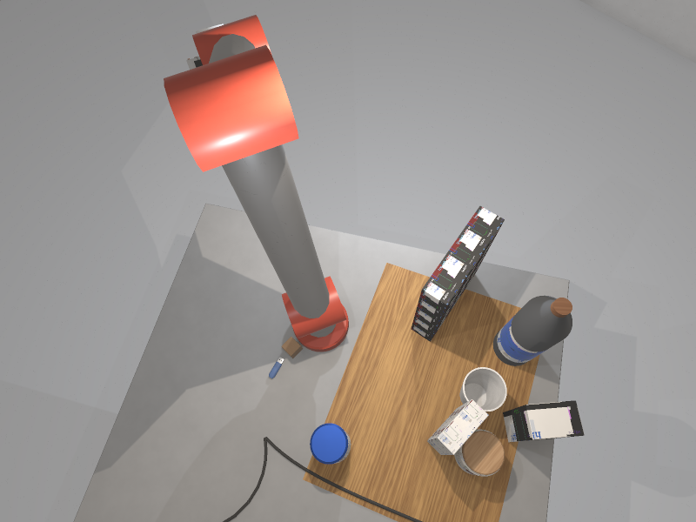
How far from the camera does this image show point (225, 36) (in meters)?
0.720

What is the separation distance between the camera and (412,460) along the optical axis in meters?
0.995

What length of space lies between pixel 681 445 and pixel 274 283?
1700 millimetres

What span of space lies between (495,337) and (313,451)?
46.5cm

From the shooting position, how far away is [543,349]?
89.0 centimetres

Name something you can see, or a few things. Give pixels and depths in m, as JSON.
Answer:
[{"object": "box", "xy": [543, 421], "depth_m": 0.849}, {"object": "block", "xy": [291, 347], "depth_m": 1.067}]

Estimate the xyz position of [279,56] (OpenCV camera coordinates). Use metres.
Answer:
(-0.379, -1.131, 2.646)

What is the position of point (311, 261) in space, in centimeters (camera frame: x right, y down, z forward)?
(-5.8, 0.1, 76.2)

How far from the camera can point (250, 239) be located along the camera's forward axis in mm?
1210

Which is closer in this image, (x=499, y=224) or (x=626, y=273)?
(x=499, y=224)

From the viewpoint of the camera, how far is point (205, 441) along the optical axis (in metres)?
1.032

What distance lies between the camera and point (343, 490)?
3.199 feet

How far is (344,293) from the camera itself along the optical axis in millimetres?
1142

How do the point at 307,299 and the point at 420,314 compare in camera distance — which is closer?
the point at 307,299

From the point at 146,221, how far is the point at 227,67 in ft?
6.662

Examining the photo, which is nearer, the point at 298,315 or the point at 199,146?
the point at 199,146

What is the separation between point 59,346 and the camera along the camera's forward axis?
6.832 ft

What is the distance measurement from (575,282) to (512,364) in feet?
3.940
